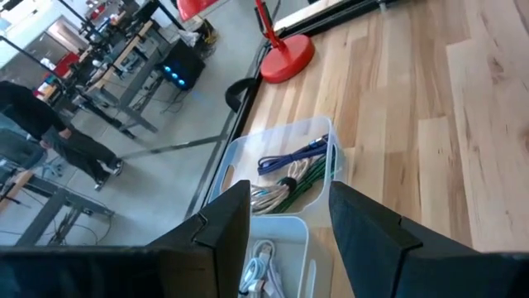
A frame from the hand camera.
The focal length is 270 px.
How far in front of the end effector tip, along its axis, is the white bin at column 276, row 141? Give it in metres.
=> 0.416 m.
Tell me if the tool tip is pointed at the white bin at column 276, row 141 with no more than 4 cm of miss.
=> Nope.
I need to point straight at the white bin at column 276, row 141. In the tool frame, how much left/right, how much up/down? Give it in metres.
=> 0.008 m right; 0.110 m down.
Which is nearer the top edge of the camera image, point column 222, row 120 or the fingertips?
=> Point column 222, row 120.
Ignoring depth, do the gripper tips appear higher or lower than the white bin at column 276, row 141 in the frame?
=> Lower.
